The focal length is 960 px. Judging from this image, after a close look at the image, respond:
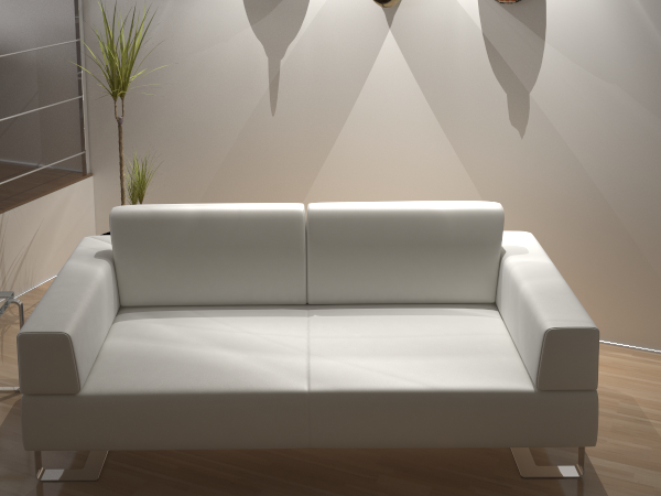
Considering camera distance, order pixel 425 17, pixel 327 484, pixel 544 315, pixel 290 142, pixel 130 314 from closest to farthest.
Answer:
1. pixel 544 315
2. pixel 327 484
3. pixel 130 314
4. pixel 425 17
5. pixel 290 142

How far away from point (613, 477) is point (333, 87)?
1.99 m

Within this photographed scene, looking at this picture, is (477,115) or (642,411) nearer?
(642,411)

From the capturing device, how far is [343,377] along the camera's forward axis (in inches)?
124

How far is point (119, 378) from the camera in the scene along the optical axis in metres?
3.14

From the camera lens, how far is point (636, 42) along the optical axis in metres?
3.81

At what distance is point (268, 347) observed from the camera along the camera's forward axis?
331 cm

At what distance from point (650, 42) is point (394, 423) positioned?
1.83 m

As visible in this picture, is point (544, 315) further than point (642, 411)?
No

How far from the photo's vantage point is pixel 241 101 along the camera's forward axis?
4616 millimetres

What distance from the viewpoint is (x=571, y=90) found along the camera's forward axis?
3972 mm

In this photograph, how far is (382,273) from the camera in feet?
11.9

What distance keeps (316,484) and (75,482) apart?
2.58 ft

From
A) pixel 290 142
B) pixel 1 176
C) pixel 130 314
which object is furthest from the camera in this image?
pixel 1 176

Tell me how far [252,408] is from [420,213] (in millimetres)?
982

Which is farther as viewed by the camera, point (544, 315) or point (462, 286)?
point (462, 286)

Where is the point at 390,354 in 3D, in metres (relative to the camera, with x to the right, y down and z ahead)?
(0.19, 0.33, 3.27)

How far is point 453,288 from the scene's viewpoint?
3636mm

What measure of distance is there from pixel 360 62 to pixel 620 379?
5.51ft

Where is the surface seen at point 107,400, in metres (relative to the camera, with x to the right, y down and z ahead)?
(-0.68, 0.46, 3.08)

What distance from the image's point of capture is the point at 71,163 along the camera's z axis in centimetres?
516

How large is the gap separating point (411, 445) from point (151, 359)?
2.83 ft

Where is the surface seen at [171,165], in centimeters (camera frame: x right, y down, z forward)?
(-81, -41, 490)
